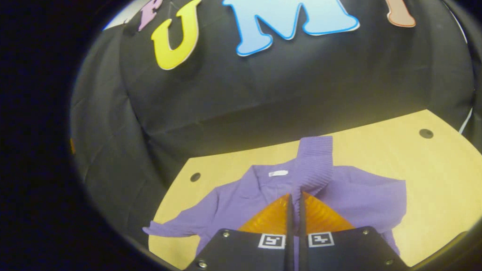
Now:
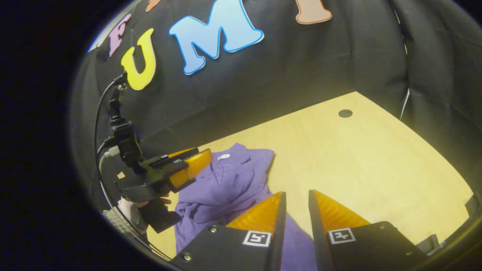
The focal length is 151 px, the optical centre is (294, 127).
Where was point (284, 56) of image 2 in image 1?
[373, 56]
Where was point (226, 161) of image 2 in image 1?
[282, 181]
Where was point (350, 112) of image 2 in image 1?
[430, 133]
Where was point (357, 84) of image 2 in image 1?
[431, 102]
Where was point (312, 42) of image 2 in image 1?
[401, 47]
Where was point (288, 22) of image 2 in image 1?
[378, 19]
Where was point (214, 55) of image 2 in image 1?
[288, 35]
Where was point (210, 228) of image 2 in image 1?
on the gripper
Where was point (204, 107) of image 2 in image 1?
[257, 103]
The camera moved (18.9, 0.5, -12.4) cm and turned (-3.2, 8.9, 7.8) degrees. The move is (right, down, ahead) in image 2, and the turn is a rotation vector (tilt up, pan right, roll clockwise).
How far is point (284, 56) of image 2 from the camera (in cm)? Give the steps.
Match in image 1: (373, 56)
Lens distortion: too large to triangulate
Estimated depth ≈ 51.9 cm
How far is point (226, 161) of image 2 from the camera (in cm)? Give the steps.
Match in image 1: (282, 181)
Lens distortion: too large to triangulate
Estimated depth ≈ 52.2 cm
